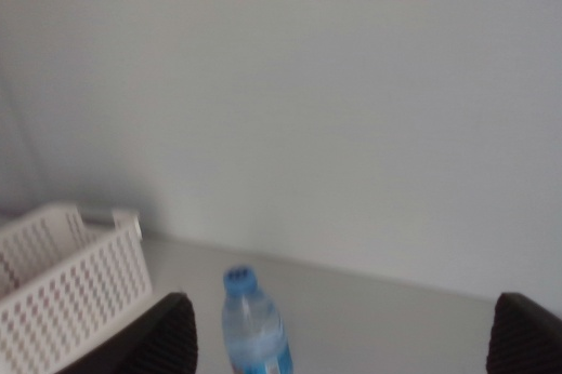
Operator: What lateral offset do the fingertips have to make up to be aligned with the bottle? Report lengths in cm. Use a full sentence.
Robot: The horizontal offset in the image from the tool tip to the bottle is 6.6 cm to the left.
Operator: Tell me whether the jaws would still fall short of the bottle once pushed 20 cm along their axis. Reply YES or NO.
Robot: YES
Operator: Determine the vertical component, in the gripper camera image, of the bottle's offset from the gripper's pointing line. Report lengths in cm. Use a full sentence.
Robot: In the gripper's frame, the bottle sits relative to its pointing line, up or down, at 22.7 cm down.
